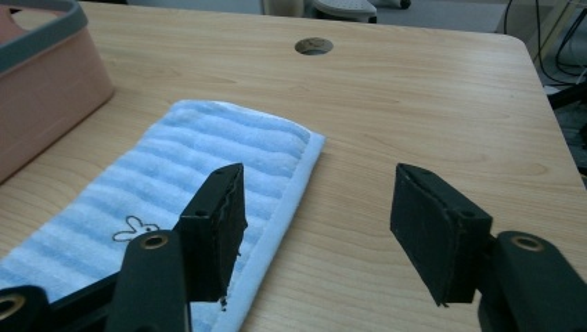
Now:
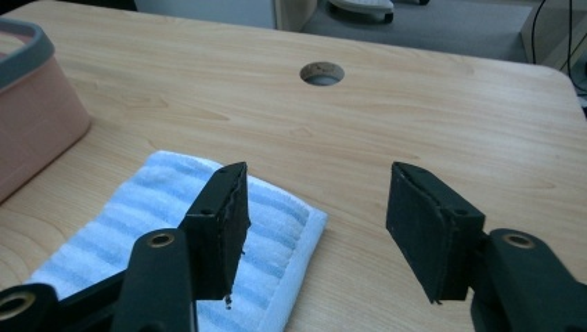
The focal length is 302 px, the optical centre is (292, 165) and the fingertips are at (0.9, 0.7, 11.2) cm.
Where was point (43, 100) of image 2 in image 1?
[79, 62]
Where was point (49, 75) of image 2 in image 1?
[82, 42]
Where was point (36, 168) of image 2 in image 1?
[72, 122]
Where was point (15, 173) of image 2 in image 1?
[57, 124]
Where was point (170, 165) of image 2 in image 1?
[193, 107]
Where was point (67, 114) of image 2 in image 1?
[97, 77]
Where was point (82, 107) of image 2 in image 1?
[107, 74]
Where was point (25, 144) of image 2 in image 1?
[65, 99]
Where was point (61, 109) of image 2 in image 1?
[93, 73]
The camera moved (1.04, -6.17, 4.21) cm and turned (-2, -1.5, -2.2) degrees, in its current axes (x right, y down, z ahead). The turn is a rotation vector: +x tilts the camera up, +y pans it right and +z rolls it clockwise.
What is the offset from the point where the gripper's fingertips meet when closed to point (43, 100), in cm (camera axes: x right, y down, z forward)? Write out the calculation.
Match in image 1: (79, 62)
Lens distortion: small
Without the rotation = (79, 62) rotated by (2, 1.5, 2.2) degrees = (92, 44)
Parallax in y = 44 - 100 = -56 px
Pixels from centre = 44 - 165 = -121 px
Depth = (focal length * move down - pixels from centre * move ahead) / parallax = (302 * (-6.17) - (-121) * 4.21) / (-56) = (-1863.34 - (-509.41)) / (-56) = -1353.93 / (-56) = 24.2 cm
Right of the camera: about -20.2 cm
Down from the camera: about -5.3 cm
Offset = (right, down, depth) - fingertips = (-20.2, -5.3, 24.2) - (0.9, 0.7, 11.2) = (-21.1, -6.0, 13.0) cm
Between the fingers? no
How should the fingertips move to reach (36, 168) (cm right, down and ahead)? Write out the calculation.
Match in image 1: (72, 122)
Lens distortion: small
Without the rotation = (72, 122) rotated by (2, 1.5, 2.2) degrees = (85, 104)
Parallax in y = 104 - 168 = -64 px
Pixels from centre = 104 - 165 = -61 px
Depth = (focal length * move down - pixels from centre * move ahead) / parallax = (302 * (-6.17) - (-61) * 4.21) / (-64) = (-1863.34 - (-256.81)) / (-64) = -1606.53 / (-64) = 25.1 cm
Right of the camera: about -21.6 cm
Down from the camera: about 0.2 cm
Offset = (right, down, depth) - fingertips = (-21.6, 0.2, 25.1) - (0.9, 0.7, 11.2) = (-22.5, -0.5, 13.9) cm
Between the fingers? no
